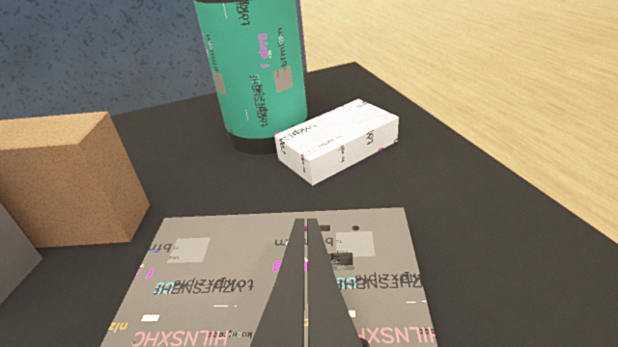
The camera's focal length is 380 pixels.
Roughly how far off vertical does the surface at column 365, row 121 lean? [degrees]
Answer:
Roughly 90°
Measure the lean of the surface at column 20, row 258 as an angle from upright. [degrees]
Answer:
Roughly 0°
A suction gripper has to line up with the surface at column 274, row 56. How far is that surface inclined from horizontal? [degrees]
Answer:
Roughly 90°
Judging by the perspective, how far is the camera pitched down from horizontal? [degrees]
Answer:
Roughly 36°
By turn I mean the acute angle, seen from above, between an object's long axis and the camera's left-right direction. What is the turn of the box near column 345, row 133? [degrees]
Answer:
Roughly 36°
